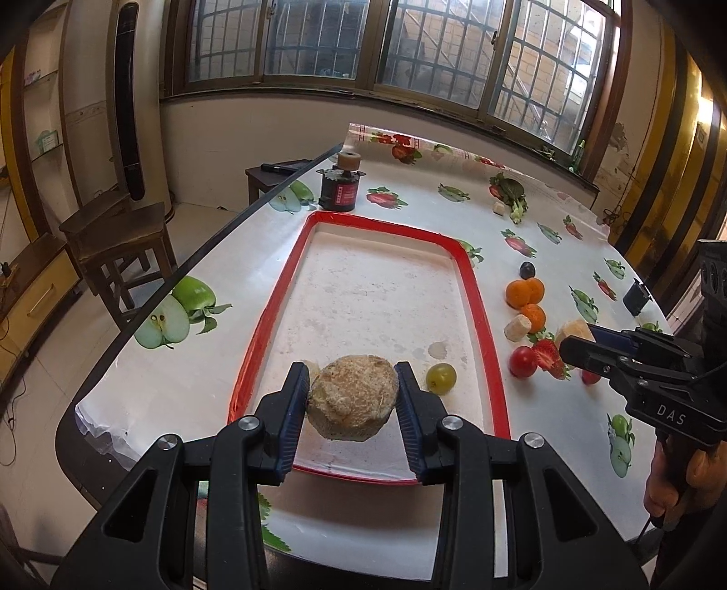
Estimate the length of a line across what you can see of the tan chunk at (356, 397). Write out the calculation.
True span ~ 3.3 cm
Endpoints: (308, 400), (397, 396)
Apparent span = sqrt((397 - 308)**2 + (400 - 396)**2) = 89 px
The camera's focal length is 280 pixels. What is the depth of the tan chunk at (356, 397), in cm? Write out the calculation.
Distance = focal length * true span / apparent span = 280 * 3.3 / 89 = 10.4 cm
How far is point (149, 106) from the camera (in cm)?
105.2
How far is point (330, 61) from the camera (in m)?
1.160
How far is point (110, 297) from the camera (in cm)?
81.5
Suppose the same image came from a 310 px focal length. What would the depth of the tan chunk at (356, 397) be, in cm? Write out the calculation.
Distance = focal length * true span / apparent span = 310 * 3.3 / 89 = 11.5 cm
